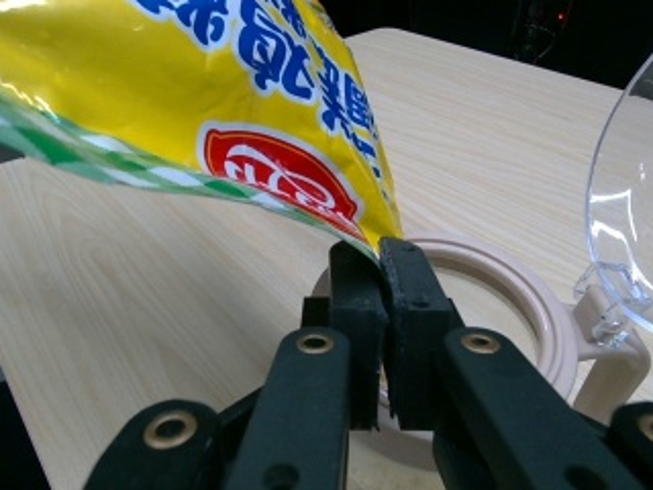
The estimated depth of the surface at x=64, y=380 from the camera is two hundred twenty-seven millimetres.
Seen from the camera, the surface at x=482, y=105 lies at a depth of four hundred fifty-eight millimetres.
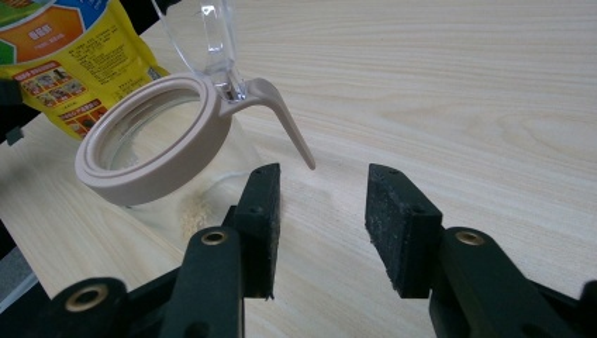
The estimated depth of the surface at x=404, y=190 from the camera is eighty-four millimetres.
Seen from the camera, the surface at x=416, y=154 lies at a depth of two hundred three millimetres.
